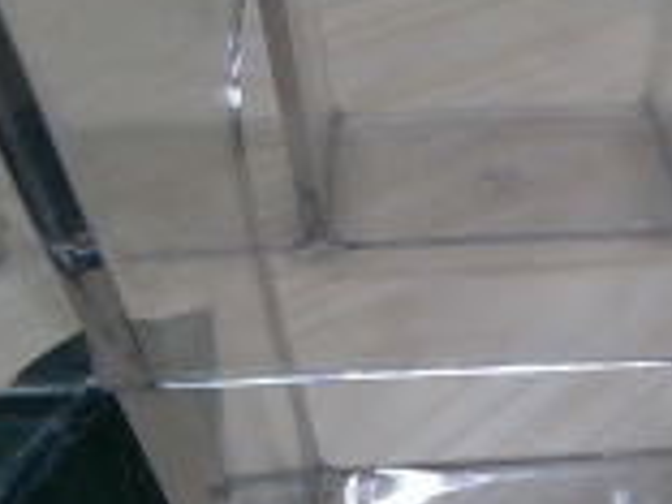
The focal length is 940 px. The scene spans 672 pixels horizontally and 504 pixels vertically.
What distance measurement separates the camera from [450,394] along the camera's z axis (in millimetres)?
177

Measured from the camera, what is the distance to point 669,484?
15.6 centimetres

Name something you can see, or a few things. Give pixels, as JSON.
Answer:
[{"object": "organiser", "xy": [532, 303]}]

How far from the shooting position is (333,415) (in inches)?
6.98

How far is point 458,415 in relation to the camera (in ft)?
0.569

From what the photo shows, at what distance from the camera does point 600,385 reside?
0.174 meters

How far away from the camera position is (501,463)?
164 millimetres
